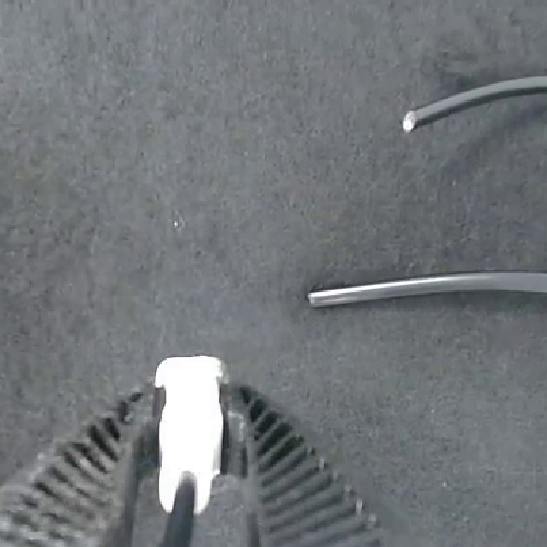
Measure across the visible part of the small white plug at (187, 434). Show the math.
Actual size ≈ 1.2 cm
Edges: (159, 433), (221, 436)
Size in pixels = √((221 − 159)² + (436 − 433)²) = 62 px
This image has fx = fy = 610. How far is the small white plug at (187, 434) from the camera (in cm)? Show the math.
Distance from the camera = focal length × actual size ÷ size in pixels = 610 × 1.2 ÷ 62 = 11.8 cm
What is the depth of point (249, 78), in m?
0.165
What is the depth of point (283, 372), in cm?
17.6
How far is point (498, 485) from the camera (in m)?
0.178
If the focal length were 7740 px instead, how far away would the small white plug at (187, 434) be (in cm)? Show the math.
Distance from the camera = focal length × actual size ÷ size in pixels = 7740 × 1.2 ÷ 62 = 149.8 cm
